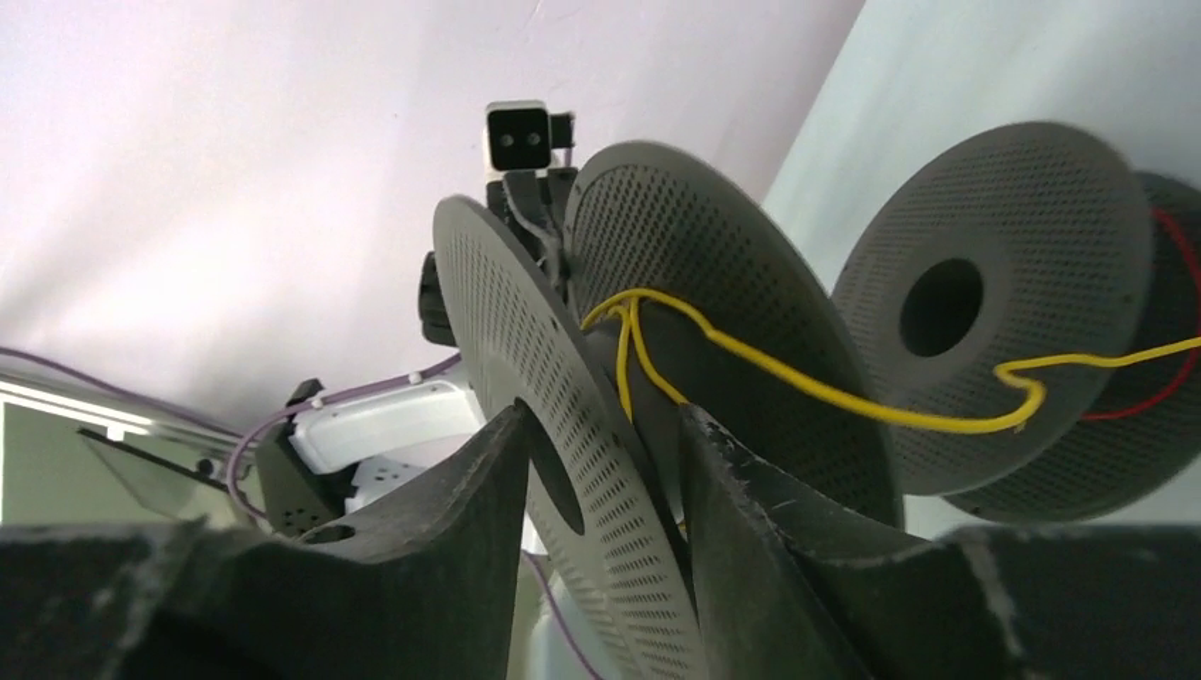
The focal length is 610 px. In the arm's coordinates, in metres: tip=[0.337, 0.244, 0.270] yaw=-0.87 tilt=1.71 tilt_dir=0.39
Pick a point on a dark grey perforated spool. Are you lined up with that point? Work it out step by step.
Dark grey perforated spool: at (1014, 220)
Going straight down, the gripper lands at: (1146, 615)
Gap right in the picture: about 0.077 m, after correcting for the viewing angle (in raw pixels, the point is left of the landing spot)
Gap up in the picture: about 0.156 m
Picture right, in the arm's axes = (cos(yaw), sin(yaw)) = (cos(-0.87), sin(-0.87)) = (0.645, -0.764)
Picture up, in the arm's axes = (-sin(yaw), cos(yaw)) = (0.764, 0.645)
Move = gap right * picture right + gap up * picture up = 0.077 * (0.645, -0.764) + 0.156 * (0.764, 0.645) = (0.169, 0.042) m
Goal = tip + move = (0.337, 0.244) + (0.169, 0.042) = (0.506, 0.286) m
Distance to move = sqrt(0.169^2 + 0.042^2) = 0.174 m
Lined up (within 0.02 m)? 0.174 >= 0.02, so no
